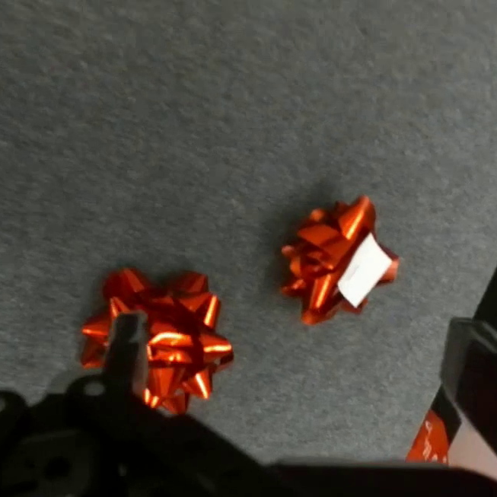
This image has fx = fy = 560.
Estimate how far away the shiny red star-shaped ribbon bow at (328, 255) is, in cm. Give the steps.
Real size ≈ 5.3 cm
Endpoints: (328, 211), (328, 318)
Size in pixels = 318 - 211 = 107 px
Depth = focal length · real size / size in pixels = 560 · 5.3 / 107 = 27.7 cm
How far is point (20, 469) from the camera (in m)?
0.108
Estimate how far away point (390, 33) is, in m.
0.268
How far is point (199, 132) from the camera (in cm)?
24.2
